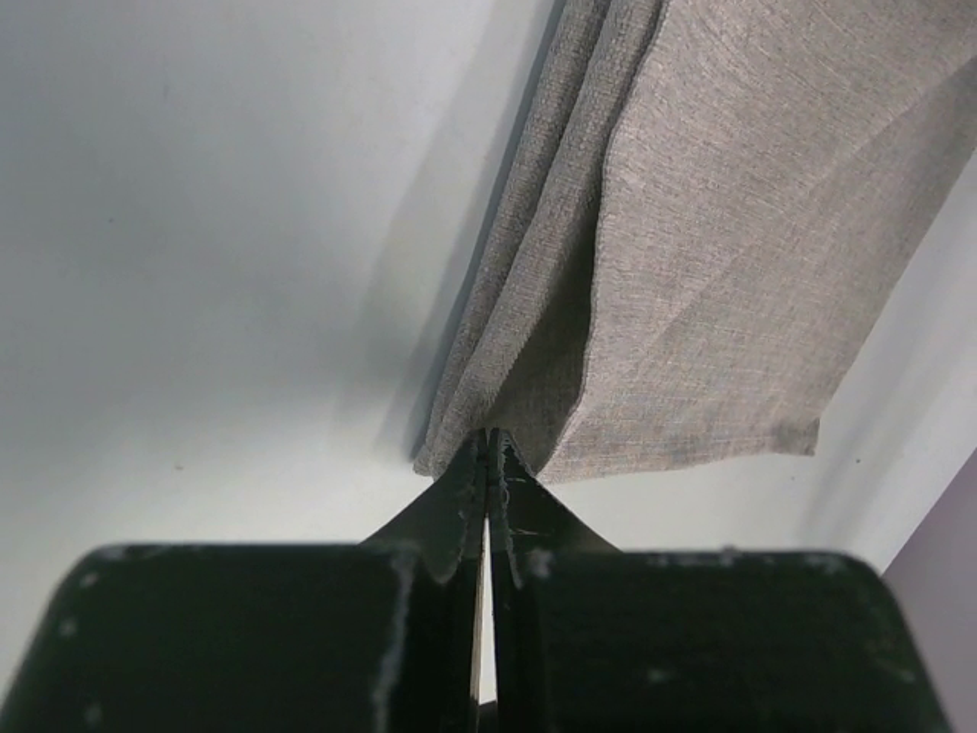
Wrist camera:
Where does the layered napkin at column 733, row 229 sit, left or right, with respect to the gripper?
Right.
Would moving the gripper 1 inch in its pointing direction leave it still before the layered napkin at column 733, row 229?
Yes.
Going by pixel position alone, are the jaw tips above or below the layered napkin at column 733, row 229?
Below.
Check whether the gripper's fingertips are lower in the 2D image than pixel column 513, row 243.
Yes.
